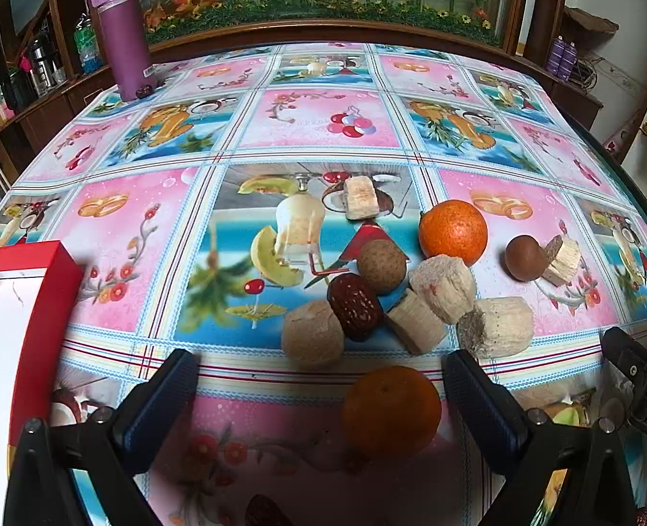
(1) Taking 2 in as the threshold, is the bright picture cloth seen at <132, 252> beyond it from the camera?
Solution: yes
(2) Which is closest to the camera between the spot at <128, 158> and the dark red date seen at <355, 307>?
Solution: dark red date seen at <355, 307>
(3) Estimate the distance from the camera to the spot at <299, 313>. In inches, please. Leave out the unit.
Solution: 4.2
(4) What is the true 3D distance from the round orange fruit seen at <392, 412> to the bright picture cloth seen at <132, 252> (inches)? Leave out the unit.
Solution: 6.0
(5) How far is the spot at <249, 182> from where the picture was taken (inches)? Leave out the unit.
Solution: 6.9
